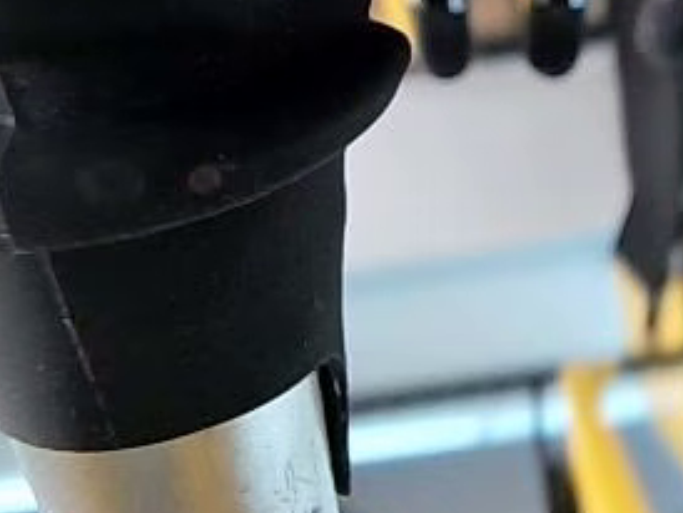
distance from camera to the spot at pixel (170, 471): 83 millimeters.
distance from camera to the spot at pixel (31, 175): 53 millimeters.
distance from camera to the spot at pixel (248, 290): 73 millimeters.
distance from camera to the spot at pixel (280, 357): 79 millimeters.
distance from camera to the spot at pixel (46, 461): 77 millimeters.
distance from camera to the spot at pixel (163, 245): 66 millimeters.
